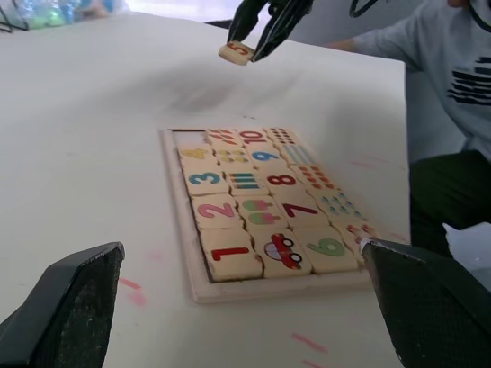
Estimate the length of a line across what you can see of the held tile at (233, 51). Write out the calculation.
Physical size ≈ 3.0 cm
Edges: (222, 46), (250, 60)
Size in pixels = √((250 − 222)² + (60 − 46)²) = 31 px
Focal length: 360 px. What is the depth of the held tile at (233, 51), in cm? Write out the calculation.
Depth = focal length × physical size / size in pixels = 360 × 3.0 / 31 = 34.8 cm
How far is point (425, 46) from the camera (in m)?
0.916
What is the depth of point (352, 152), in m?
0.323
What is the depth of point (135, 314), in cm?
16.0
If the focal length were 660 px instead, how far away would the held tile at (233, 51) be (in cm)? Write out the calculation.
Depth = focal length × physical size / size in pixels = 660 × 3.0 / 31 = 63.9 cm
